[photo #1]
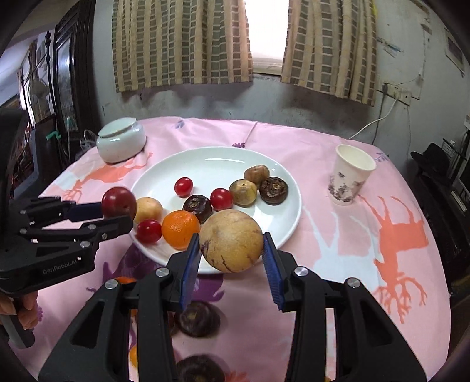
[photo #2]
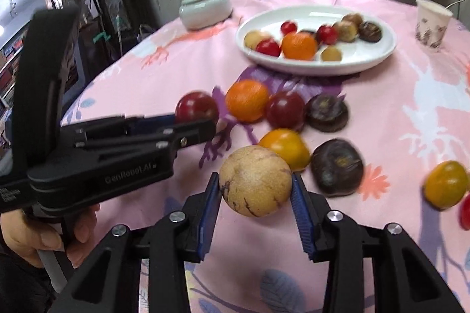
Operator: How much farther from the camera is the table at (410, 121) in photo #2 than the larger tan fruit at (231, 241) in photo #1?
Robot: 68 mm
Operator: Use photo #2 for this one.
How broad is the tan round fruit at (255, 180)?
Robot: 41 mm
